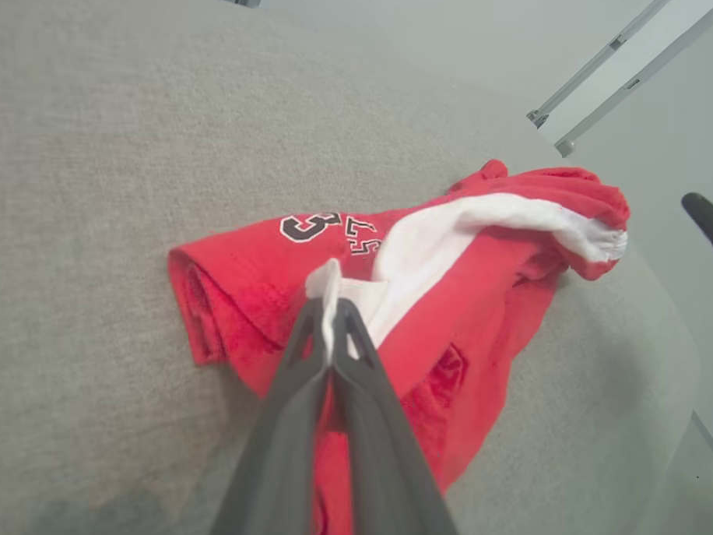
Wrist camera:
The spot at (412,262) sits 14 centimetres from the camera.
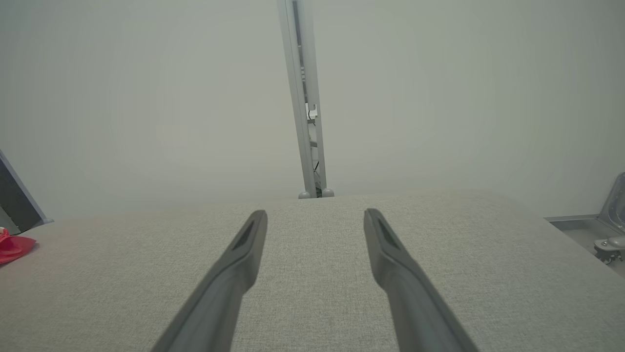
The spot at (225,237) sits 37 centimetres from the camera.
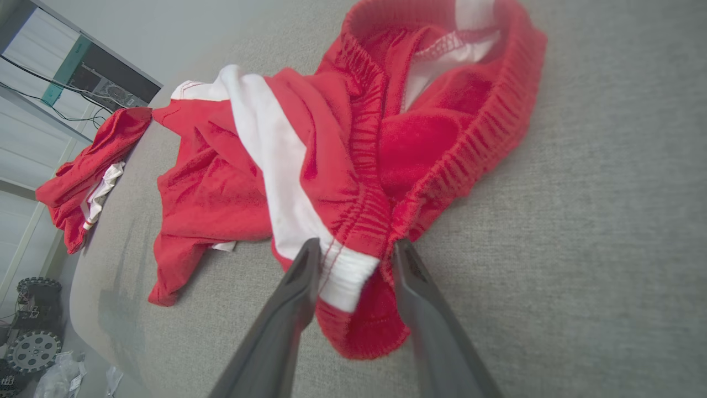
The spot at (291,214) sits 11 centimetres from the camera.
